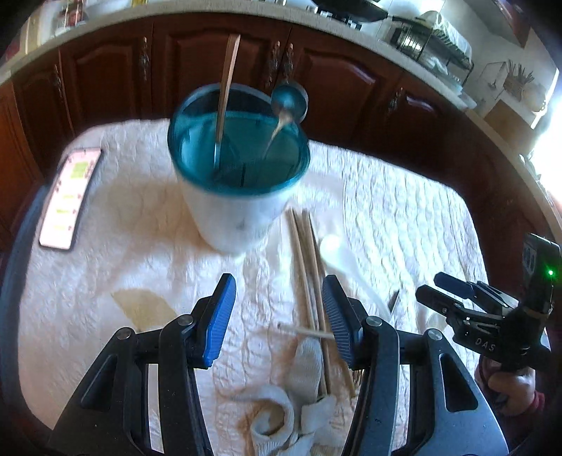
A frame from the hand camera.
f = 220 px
depth to the ladle-like spoon at (288, 102)	16.8 cm
estimated 3D distance, the surface at (281, 303) to the ladle-like spoon at (288, 102)	19.7 cm
direct distance the surface at (299, 191)–the surface at (273, 405)	26.7 cm
camera depth of the surface at (281, 303)	21.9 cm
